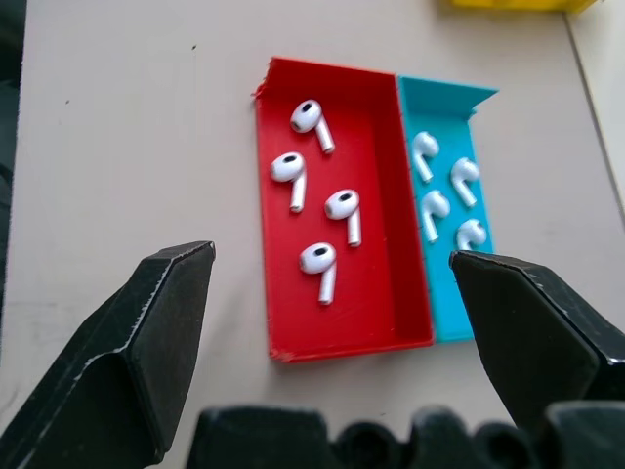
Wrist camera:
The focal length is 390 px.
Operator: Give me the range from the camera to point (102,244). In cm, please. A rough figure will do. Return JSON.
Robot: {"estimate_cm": 17}
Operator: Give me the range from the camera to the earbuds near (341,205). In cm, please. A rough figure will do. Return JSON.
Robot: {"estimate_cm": 20}
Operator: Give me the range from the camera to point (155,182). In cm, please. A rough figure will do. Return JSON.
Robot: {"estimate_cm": 19}
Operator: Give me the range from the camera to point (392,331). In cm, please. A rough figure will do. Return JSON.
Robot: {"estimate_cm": 20}
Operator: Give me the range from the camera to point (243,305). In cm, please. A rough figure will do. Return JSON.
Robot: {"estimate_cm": 18}
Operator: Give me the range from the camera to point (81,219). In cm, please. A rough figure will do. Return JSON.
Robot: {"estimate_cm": 17}
